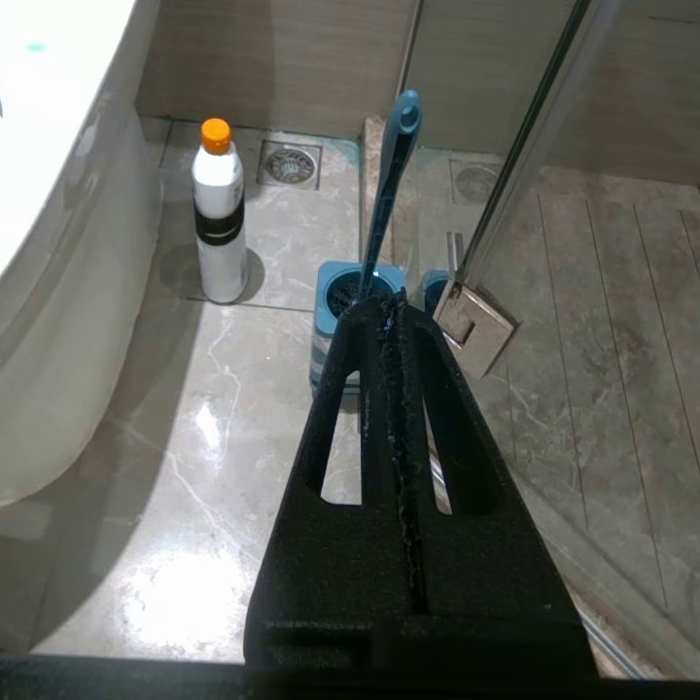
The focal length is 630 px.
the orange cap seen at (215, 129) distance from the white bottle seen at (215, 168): 1.7 inches
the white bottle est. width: 2.3 inches
